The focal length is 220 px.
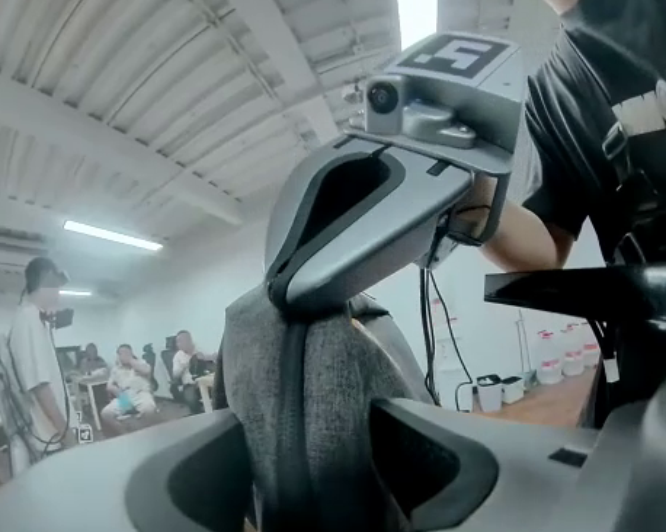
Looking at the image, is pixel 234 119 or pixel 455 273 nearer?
pixel 234 119

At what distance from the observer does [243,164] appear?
2.233 metres

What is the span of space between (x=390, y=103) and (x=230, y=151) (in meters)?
2.390

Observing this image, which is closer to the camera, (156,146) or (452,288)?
(156,146)

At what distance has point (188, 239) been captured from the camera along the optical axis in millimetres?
2981

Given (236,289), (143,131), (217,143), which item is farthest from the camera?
(236,289)

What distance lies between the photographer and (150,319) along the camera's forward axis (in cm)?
293.4

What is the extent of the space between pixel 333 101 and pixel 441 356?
8.381ft

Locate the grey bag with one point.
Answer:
(309, 388)

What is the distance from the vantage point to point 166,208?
2380mm

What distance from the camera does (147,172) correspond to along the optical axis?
4.919ft

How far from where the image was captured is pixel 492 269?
2.170 meters

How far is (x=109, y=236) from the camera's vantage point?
1.640m

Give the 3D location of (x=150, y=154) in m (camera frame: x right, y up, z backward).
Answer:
(-1.585, 1.052, -1.523)

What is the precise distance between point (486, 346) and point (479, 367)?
234 millimetres

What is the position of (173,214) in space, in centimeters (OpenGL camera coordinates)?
(-211.3, 75.2, -254.7)

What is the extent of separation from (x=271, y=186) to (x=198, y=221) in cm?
124.3

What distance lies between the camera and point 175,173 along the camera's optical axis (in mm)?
1799
